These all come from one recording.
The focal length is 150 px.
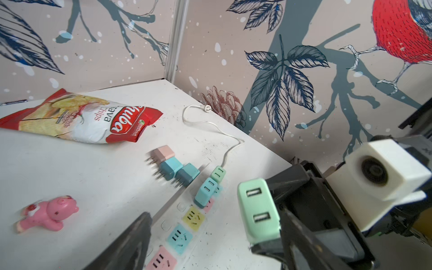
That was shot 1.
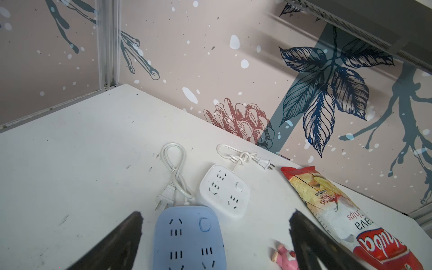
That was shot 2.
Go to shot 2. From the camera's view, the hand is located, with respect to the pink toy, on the left.
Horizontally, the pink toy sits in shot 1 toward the left.
